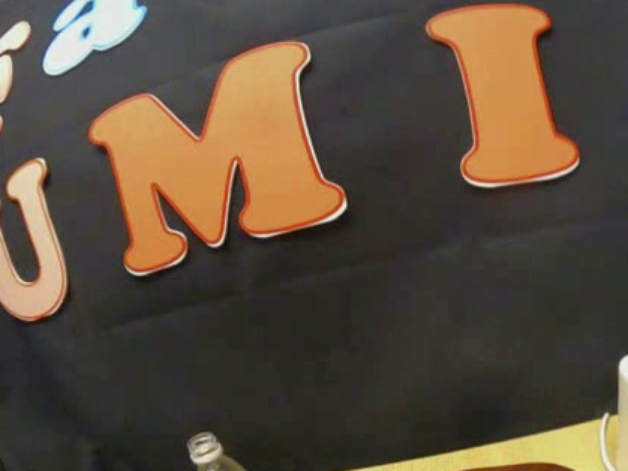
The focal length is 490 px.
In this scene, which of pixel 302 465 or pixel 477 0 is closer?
pixel 477 0

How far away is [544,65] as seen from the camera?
0.557 m

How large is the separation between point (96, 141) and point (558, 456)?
872 mm

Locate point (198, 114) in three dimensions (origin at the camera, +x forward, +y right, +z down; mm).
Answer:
(681, -176, -208)

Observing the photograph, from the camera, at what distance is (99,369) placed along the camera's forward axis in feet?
2.600

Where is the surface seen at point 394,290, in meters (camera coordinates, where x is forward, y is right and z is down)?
(0.635, 0.109, 0.083)

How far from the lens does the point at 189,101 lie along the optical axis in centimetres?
68.4

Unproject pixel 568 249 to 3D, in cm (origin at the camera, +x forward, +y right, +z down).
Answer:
(56.8, 32.9, 0.8)

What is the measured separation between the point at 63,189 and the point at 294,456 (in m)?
0.657

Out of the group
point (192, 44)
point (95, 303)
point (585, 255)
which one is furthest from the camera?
point (95, 303)

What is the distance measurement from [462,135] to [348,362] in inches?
15.25

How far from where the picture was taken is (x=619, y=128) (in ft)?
1.760

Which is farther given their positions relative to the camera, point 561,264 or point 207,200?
point 207,200

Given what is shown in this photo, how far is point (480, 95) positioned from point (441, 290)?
0.993 feet

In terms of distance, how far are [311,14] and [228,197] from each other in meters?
0.320

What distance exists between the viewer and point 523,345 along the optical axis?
0.593 m

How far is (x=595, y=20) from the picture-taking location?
53.1cm

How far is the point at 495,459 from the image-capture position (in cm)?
52.3

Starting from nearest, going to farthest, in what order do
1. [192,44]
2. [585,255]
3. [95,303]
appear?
[585,255]
[192,44]
[95,303]

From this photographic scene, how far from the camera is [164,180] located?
706 millimetres

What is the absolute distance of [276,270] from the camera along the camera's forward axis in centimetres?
67.6

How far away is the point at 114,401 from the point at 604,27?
1.042 metres

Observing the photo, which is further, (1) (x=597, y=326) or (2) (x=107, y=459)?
(2) (x=107, y=459)
